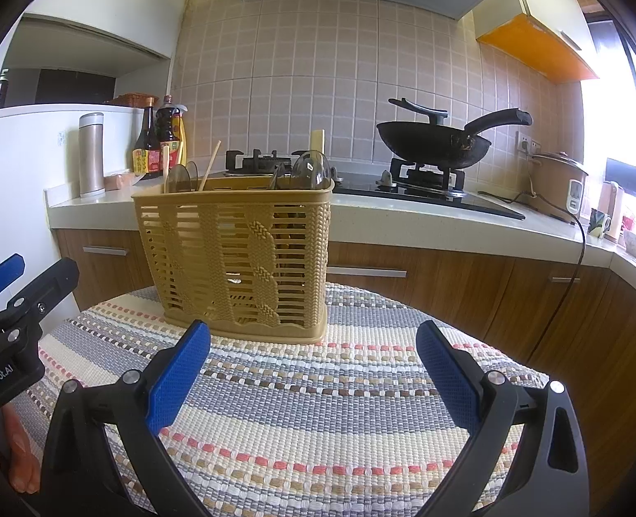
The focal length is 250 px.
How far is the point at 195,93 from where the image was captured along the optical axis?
29.24 inches

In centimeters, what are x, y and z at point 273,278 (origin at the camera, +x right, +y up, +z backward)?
(-3.6, -1.7, -20.7)

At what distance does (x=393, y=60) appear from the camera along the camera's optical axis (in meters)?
0.684

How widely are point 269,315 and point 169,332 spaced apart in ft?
0.391

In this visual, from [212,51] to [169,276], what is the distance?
96.9cm

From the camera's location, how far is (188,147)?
0.831 metres

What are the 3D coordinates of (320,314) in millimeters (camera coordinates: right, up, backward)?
(3, -54, -239)

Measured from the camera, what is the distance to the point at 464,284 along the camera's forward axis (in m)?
0.379

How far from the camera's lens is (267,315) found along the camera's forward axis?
225 mm

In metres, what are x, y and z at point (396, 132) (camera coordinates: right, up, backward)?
(0.183, 0.291, -0.515)

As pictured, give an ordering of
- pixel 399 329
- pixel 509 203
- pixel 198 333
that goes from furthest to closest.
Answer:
1. pixel 509 203
2. pixel 399 329
3. pixel 198 333

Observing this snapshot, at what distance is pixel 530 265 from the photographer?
35.5 centimetres

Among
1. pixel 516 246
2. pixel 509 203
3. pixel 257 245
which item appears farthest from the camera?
pixel 509 203

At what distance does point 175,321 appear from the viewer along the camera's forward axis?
0.802ft

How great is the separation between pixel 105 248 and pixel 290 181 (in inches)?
16.11

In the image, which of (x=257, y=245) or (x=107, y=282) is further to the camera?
(x=107, y=282)

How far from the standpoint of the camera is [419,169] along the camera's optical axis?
595 mm

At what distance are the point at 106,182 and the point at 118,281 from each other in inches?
10.55

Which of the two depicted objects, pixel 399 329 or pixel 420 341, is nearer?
pixel 420 341

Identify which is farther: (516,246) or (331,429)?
(516,246)

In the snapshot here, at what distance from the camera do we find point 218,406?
0.164 meters

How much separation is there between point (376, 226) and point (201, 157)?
0.819 metres

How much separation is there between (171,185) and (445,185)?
545 mm
